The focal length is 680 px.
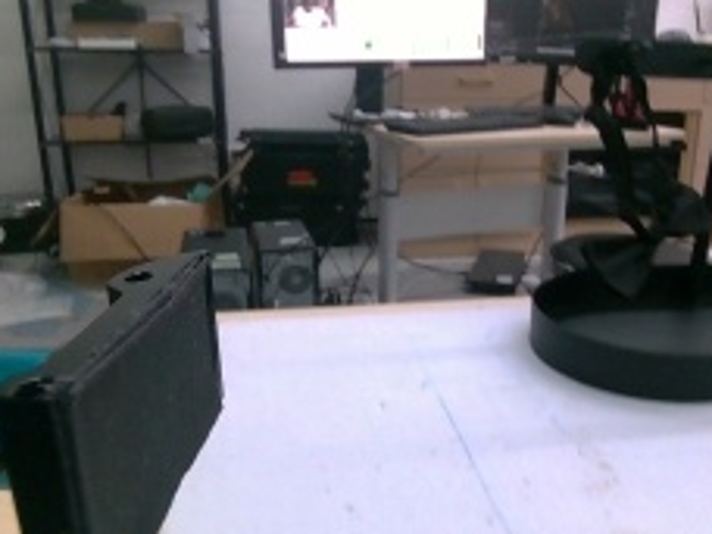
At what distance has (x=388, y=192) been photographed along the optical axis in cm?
192.6

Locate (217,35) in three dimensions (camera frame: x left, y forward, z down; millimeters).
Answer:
(565, 2837, -951)

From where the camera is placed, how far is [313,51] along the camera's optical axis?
169.6 cm

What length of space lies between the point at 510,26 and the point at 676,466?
5.959ft

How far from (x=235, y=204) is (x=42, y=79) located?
3.349 feet

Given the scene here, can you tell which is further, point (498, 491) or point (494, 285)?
point (494, 285)

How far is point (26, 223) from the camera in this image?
2849 millimetres

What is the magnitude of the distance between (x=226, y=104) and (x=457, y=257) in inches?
50.10

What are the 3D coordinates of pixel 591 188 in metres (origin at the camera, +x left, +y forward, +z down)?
(-1.007, 2.809, -0.333)

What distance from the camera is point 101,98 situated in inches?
121.99

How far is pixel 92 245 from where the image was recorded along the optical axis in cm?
245.7

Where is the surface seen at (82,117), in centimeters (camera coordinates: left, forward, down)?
(110.4, 286.5, -61.2)

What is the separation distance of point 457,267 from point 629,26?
1.128m

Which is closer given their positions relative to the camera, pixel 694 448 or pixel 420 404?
pixel 694 448

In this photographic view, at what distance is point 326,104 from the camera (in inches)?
125.18

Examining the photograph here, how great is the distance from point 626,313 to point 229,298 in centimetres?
116.6

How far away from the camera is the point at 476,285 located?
8.020ft

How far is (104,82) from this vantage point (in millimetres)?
3081

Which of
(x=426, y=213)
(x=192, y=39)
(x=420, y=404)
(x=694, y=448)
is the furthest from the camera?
(x=192, y=39)

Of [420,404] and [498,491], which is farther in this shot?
[420,404]

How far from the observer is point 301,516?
28.7 centimetres

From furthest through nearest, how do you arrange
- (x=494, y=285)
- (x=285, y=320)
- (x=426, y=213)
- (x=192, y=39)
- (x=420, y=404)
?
(x=192, y=39) → (x=494, y=285) → (x=426, y=213) → (x=285, y=320) → (x=420, y=404)

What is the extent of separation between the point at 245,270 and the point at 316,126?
1.782m
